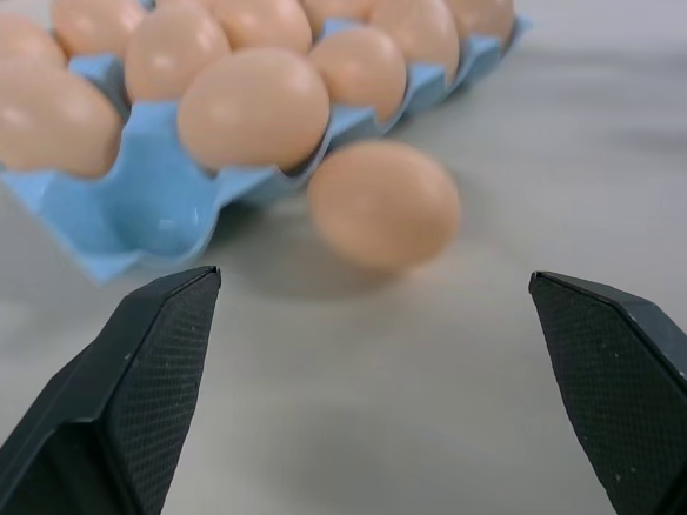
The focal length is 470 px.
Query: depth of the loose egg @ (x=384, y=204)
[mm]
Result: Approx. 139 millimeters
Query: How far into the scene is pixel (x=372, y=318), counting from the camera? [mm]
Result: Approx. 142 millimeters
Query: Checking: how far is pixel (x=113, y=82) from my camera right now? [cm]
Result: Approx. 17.4 centimeters
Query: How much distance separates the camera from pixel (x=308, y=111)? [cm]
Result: Approx. 14.8 centimeters
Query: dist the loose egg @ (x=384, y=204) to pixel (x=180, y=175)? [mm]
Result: Approx. 69 millimeters
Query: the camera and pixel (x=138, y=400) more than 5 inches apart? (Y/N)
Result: N
